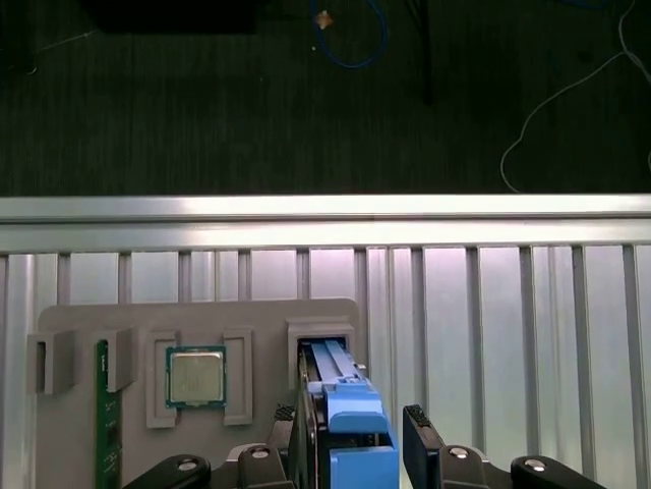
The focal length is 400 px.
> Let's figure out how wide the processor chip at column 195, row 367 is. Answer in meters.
Close to 0.035 meters.
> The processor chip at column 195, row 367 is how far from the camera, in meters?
Somewhere near 0.245 meters.
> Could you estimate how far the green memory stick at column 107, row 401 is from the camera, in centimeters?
Roughly 23.6 centimeters.
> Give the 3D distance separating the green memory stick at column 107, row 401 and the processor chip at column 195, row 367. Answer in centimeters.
~5.4 centimeters
